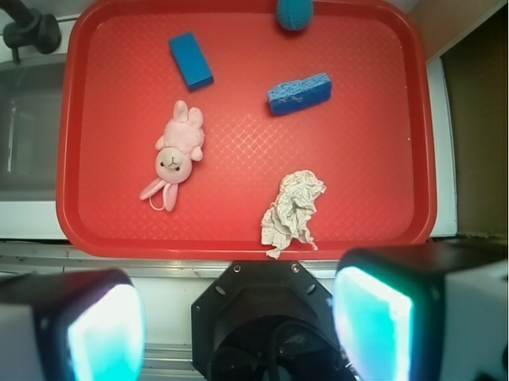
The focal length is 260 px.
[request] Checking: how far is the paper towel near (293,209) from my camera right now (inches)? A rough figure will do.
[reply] 10 in.
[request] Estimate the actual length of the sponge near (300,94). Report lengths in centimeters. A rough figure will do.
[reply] Around 7 cm, longest side.
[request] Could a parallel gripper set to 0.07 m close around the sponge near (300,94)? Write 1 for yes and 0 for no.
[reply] 1
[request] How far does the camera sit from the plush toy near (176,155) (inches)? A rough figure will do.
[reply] I'd say 10 in.
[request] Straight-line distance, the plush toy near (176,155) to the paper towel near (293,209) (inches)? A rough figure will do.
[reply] Somewhere around 5 in.
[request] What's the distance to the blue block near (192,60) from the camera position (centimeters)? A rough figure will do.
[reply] Somewhere near 28 cm.
